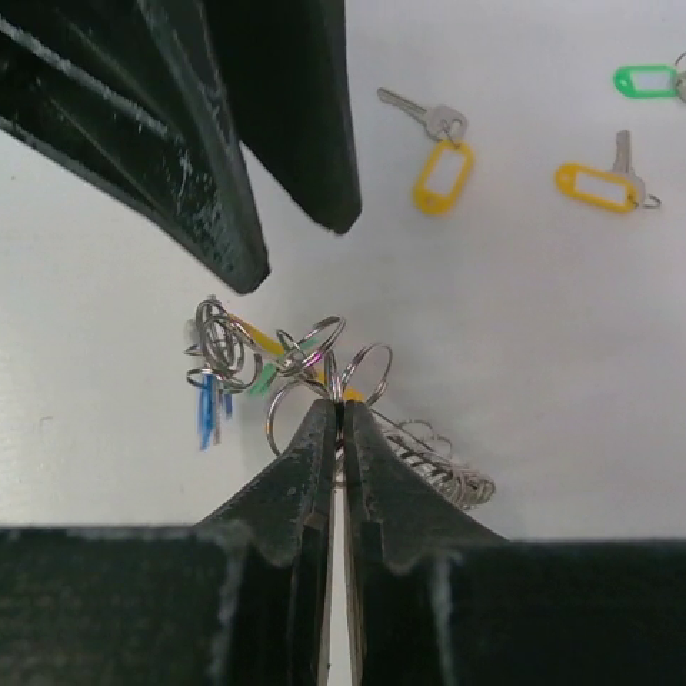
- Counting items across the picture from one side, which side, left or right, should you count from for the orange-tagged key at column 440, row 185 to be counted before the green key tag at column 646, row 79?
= left
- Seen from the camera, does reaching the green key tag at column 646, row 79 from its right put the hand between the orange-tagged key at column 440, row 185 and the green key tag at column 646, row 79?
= no
